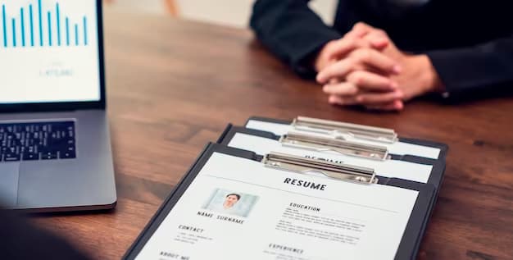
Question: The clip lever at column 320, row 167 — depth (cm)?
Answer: Depth: 104.4 cm.

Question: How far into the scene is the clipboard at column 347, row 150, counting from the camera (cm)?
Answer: About 109.2 cm.

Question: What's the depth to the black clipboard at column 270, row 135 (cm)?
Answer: The black clipboard at column 270, row 135 sits about 112.0 cm away.

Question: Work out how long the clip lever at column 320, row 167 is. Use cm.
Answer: I'd put the clip lever at column 320, row 167 at 11.4 cm.

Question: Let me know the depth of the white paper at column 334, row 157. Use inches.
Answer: I'd say 42.4 in.

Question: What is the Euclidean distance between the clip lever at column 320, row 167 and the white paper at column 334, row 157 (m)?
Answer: Somewhere around 0.038 m.

